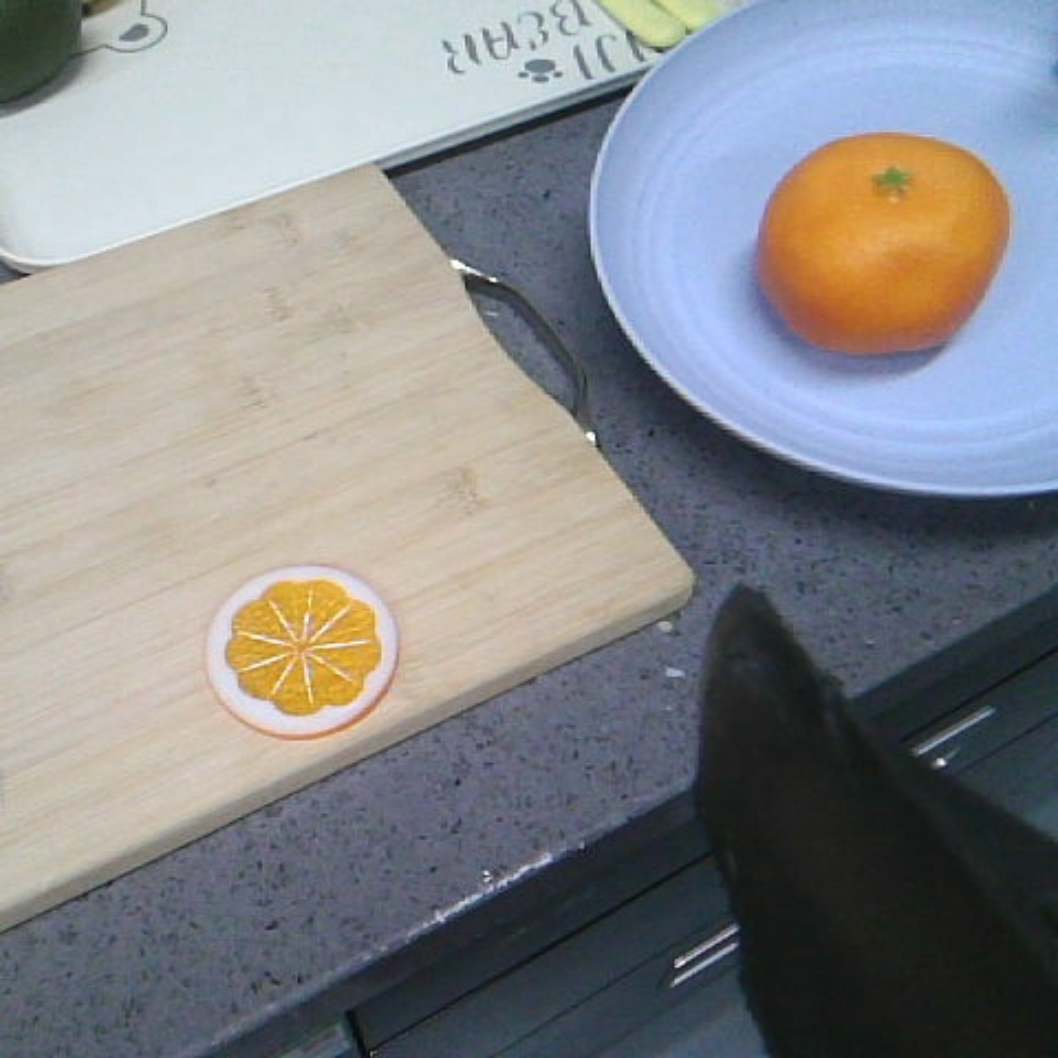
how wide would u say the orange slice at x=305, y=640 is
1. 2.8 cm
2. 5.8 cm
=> 2
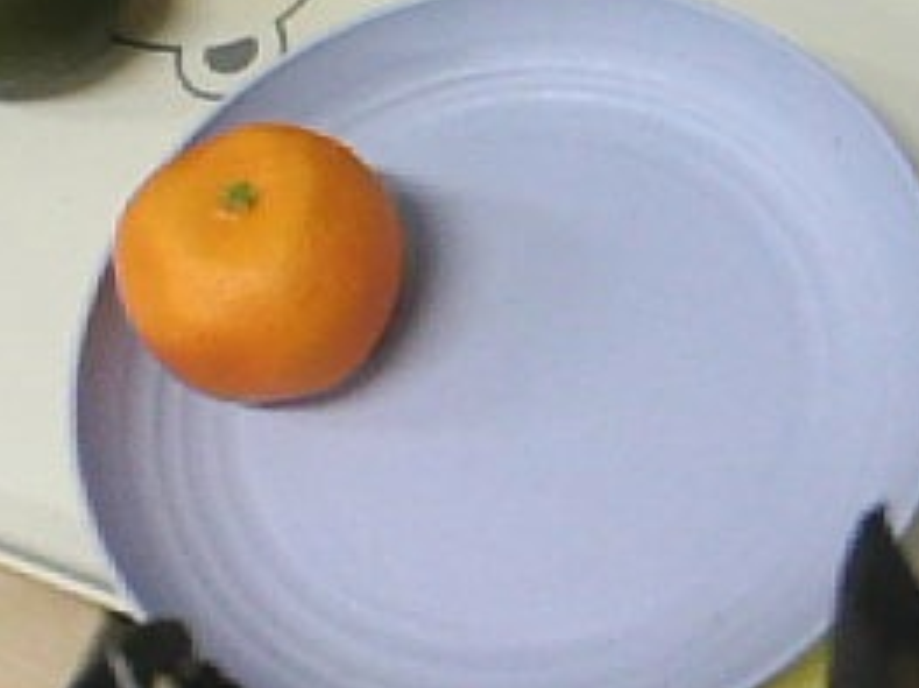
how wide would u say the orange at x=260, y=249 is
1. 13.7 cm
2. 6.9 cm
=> 2
